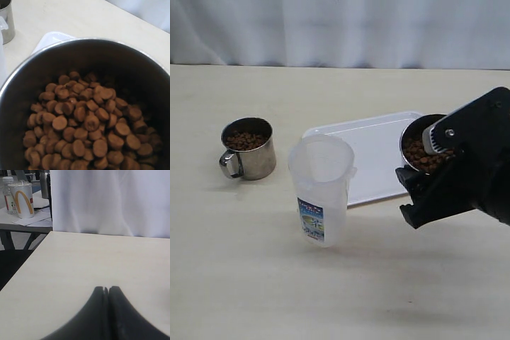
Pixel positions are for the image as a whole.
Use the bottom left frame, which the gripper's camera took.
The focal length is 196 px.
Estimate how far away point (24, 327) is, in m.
0.341
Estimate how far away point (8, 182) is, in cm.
87.7
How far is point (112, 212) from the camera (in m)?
0.654
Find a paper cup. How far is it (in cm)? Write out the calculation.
Pixel: (23, 199)
Endpoints: (19, 181), (26, 218)
Apparent size = sqrt((26 - 19)^2 + (218 - 181)^2) = 38 px
True size: about 15.2 cm
Depth = focal length * true size / apparent size = 196 * 15.2 / 38 = 78.4 cm
